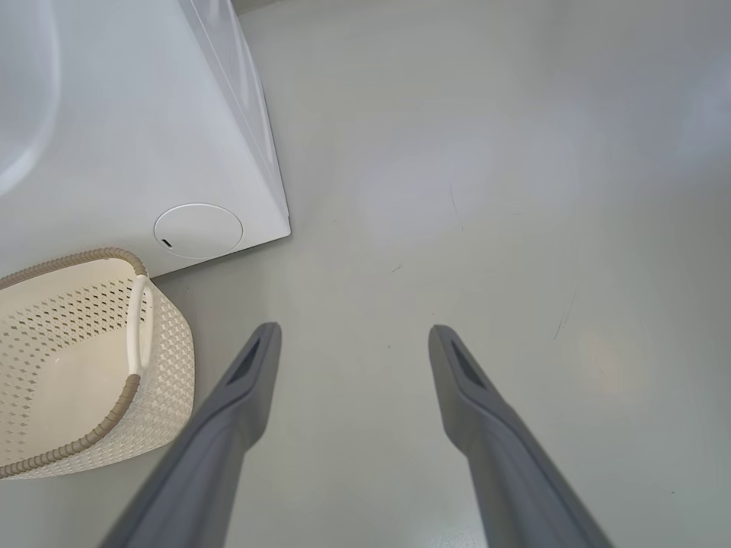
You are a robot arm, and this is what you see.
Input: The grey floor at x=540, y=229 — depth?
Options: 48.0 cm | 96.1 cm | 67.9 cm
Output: 48.0 cm
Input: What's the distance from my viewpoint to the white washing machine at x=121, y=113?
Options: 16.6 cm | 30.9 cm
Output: 30.9 cm
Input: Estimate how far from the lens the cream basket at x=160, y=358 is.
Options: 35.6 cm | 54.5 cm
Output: 35.6 cm
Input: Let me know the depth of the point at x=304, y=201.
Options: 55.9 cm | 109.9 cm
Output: 55.9 cm
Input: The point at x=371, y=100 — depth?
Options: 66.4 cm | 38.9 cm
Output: 66.4 cm
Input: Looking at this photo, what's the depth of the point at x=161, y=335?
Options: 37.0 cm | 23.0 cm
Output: 37.0 cm
